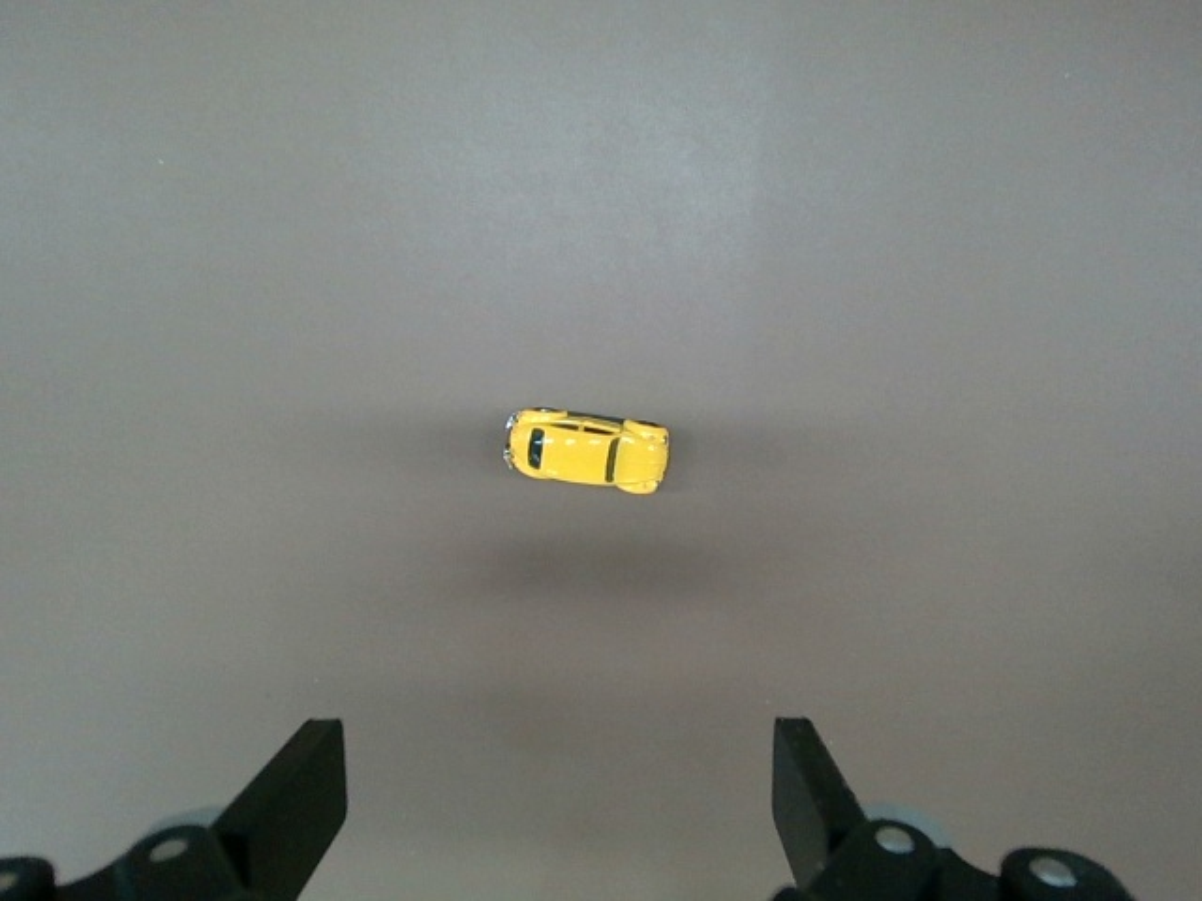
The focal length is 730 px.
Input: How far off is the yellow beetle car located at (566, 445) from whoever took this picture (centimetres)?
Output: It's about 46 centimetres away.
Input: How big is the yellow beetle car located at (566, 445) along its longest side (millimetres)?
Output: About 105 millimetres.
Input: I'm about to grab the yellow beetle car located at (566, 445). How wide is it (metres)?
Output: Best guess: 0.04 metres.
